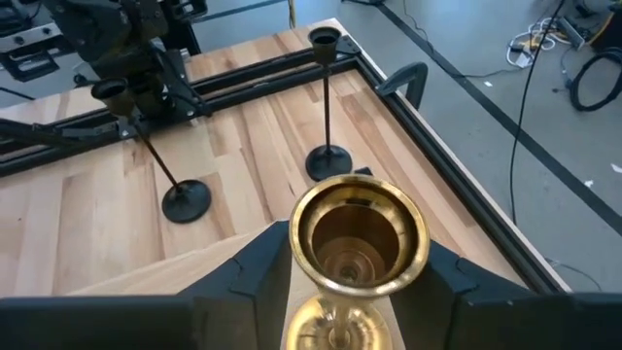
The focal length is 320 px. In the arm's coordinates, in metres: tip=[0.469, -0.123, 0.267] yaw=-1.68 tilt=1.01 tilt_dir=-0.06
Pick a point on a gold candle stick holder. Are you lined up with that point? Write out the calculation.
Gold candle stick holder: pixel (357, 238)
Spot straight below the gripper: (340, 229)
Offset right in the image ≈ 0.004 m
Offset up in the image ≈ -0.012 m
Image right, in the arm's axes = (cos(yaw), sin(yaw)) = (cos(-1.68), sin(-1.68)) = (-0.109, -0.994)
Image up, in the arm's axes = (-sin(yaw), cos(yaw)) = (0.994, -0.109)
Move = offset right × image right + offset up × image up = 0.004 × (-0.109, -0.994) + (-0.012) × (0.994, -0.109) = (-0.012, -0.003) m
New position = tip + move = (0.469, -0.123) + (-0.012, -0.003) = (0.457, -0.126) m
Distance to move = √((-0.012)² + (-0.003)²) = 0.012 m
Lined up (within 0.02 m)? 0.012 < 0.02, so yes
